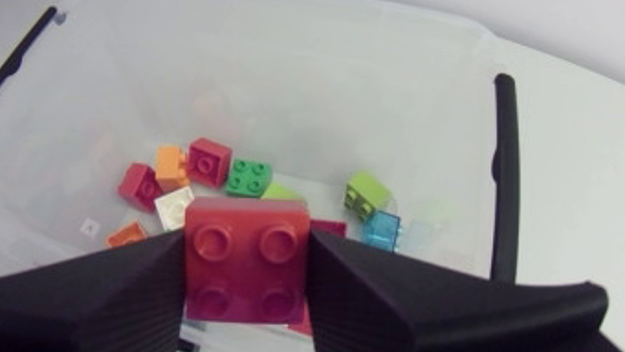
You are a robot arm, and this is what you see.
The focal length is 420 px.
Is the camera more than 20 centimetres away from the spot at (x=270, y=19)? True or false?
true
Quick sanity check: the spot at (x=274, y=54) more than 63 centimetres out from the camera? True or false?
false
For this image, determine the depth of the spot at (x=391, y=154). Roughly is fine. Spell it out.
thirty-one centimetres
